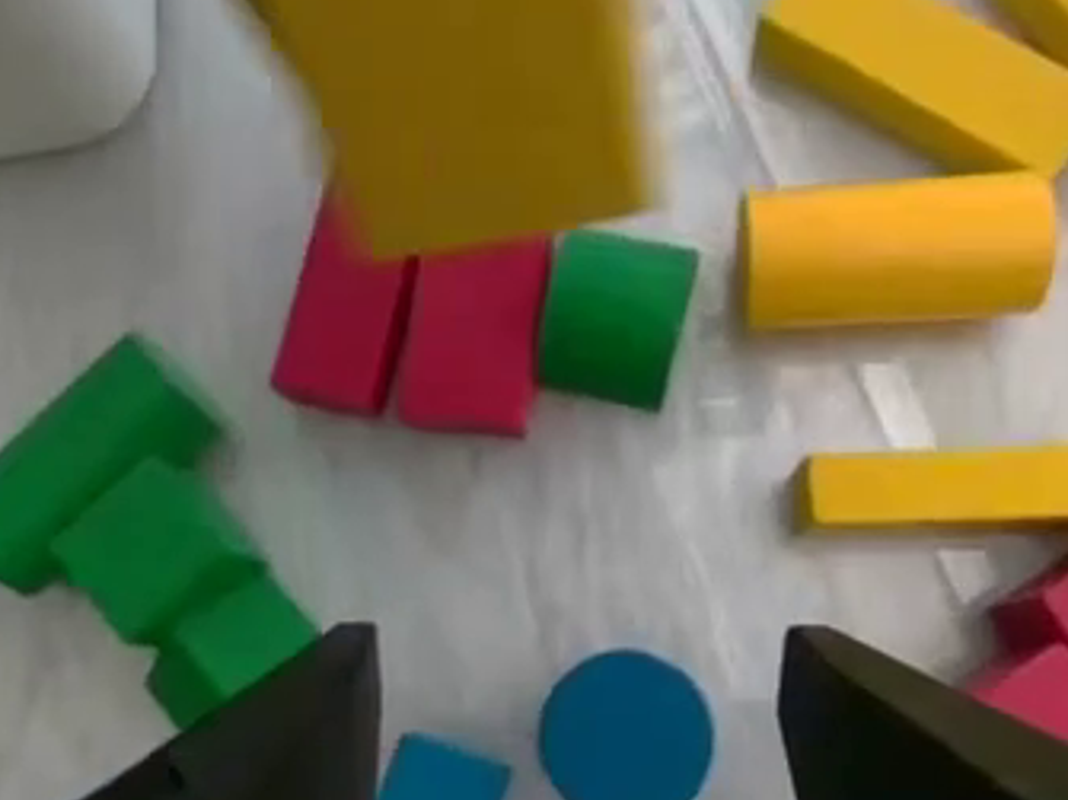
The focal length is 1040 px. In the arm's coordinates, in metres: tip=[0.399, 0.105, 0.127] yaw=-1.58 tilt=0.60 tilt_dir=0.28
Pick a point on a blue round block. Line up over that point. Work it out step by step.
Blue round block: at (626, 734)
Going straight down, the gripper lands at: (615, 689)
Error right in the picture ≈ 0.002 m
Error up in the picture ≈ -0.008 m
Picture right, in the arm's axes = (cos(yaw), sin(yaw)) = (cos(-1.58), sin(-1.58)) = (-0.009, -1.000)
Picture up, in the arm's axes = (-sin(yaw), cos(yaw)) = (1.000, -0.009)
Move = error right · picture right + error up · picture up = 0.002 · (-0.009, -1.000) + (-0.008) · (1.000, -0.009) = (-0.008, -0.002) m
Goal = tip + move = (0.399, 0.105) + (-0.008, -0.002) = (0.391, 0.103) m
Length of the move = √((-0.008)² + (-0.002)²) = 0.008 m
Lined up to begin with (within 0.02 m)? 0.008 < 0.02, so yes
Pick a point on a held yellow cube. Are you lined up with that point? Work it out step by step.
Held yellow cube: at (447, 68)
Going straight down, the gripper lands at: (615, 689)
Error right in the picture ≈ -0.005 m
Error up in the picture ≈ 0.049 m
Picture right, in the arm's axes = (cos(yaw), sin(yaw)) = (cos(-1.58), sin(-1.58)) = (-0.009, -1.000)
Picture up, in the arm's axes = (-sin(yaw), cos(yaw)) = (1.000, -0.009)
Move = error right · picture right + error up · picture up = -0.005 · (-0.009, -1.000) + 0.049 · (1.000, -0.009) = (0.049, 0.005) m
Goal = tip + move = (0.399, 0.105) + (0.049, 0.005) = (0.448, 0.110) m
Length of the move = √(0.049² + 0.005²) = 0.049 m
Lined up (within 0.02 m)? 0.049 ≥ 0.02, so no
